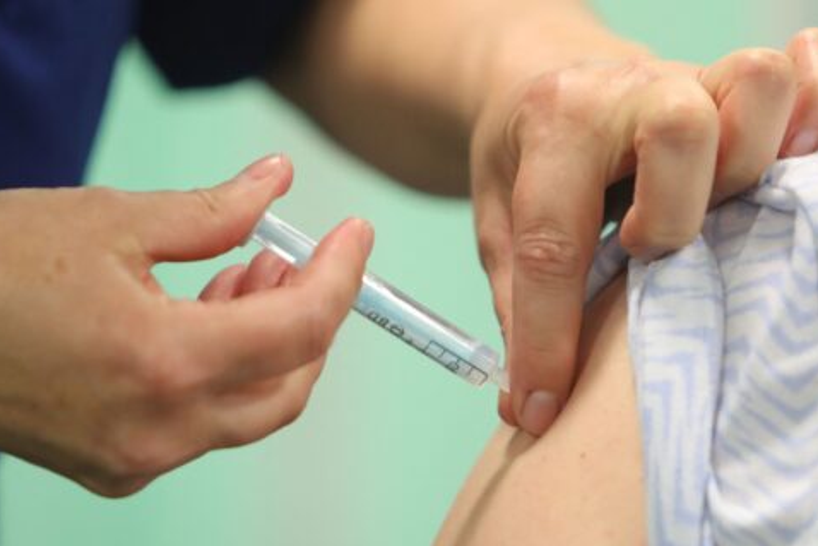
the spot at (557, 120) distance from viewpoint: 53.9 centimeters
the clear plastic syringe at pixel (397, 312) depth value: 52.9 centimeters
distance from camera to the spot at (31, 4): 62.2 centimeters
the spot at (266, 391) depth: 49.5 centimeters
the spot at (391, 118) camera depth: 69.9 centimeters
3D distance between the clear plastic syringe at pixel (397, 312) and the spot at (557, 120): 6.1 centimeters
